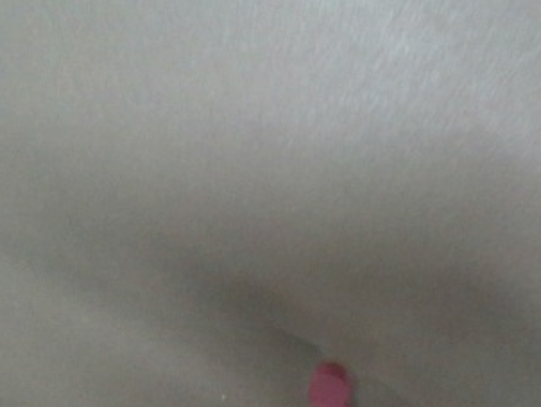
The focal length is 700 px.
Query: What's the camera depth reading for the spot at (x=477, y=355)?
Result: around 15.7 cm
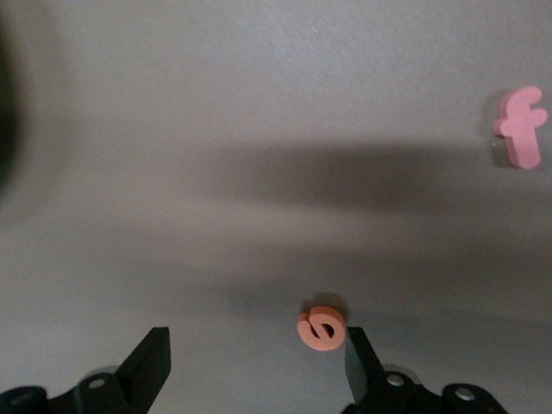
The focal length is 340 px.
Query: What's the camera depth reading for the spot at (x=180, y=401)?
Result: around 23.2 cm
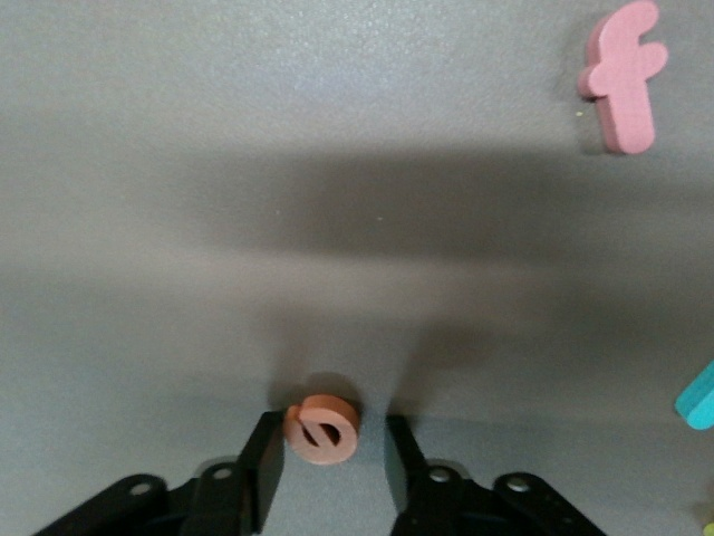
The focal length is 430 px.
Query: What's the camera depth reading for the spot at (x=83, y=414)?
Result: around 16.4 cm
